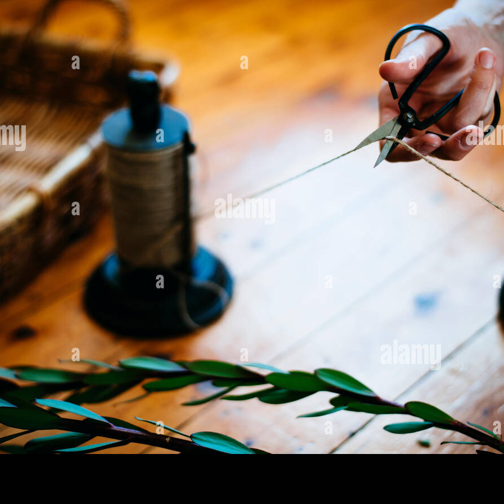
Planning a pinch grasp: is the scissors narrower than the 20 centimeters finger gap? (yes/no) yes
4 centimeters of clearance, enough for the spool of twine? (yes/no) no
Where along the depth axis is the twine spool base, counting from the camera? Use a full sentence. From the lens, the twine spool base is about 108.4 centimeters away.
